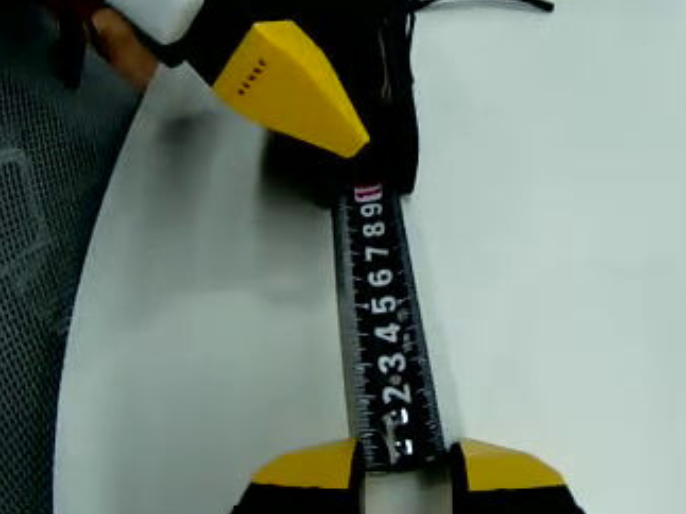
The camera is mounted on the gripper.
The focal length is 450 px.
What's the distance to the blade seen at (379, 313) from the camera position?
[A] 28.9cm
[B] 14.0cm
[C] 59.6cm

B

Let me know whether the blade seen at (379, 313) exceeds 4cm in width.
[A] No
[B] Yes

A

